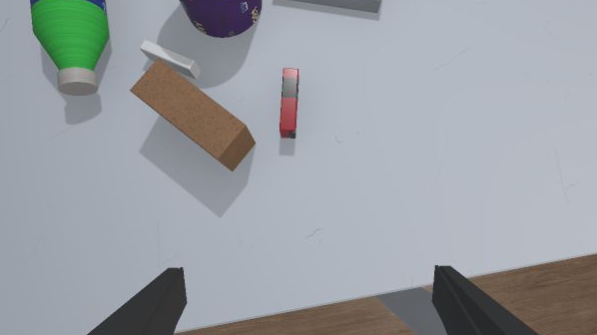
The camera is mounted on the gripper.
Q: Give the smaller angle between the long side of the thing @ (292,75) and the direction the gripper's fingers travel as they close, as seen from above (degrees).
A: 86
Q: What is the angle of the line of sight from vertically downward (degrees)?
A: 9
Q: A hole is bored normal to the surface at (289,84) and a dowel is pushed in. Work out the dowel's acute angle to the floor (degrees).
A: 90
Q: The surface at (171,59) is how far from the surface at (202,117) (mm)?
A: 86
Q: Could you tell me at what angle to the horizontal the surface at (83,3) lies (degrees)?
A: 49
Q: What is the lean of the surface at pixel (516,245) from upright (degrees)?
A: 90
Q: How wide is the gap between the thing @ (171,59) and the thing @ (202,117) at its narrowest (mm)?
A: 11
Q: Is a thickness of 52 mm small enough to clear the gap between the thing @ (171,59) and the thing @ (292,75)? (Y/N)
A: Y
